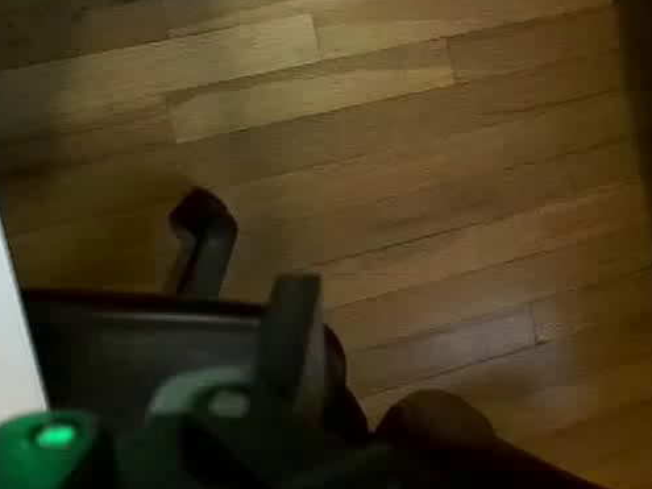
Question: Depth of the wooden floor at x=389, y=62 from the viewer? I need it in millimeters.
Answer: 1280 millimeters

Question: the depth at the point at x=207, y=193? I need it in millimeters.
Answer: 1219 millimeters

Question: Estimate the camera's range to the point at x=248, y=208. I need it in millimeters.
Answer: 1268 millimeters

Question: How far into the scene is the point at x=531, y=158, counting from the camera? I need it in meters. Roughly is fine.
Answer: 1.34 meters

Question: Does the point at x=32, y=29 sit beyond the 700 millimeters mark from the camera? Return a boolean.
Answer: true

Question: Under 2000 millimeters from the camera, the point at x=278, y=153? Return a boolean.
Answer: true

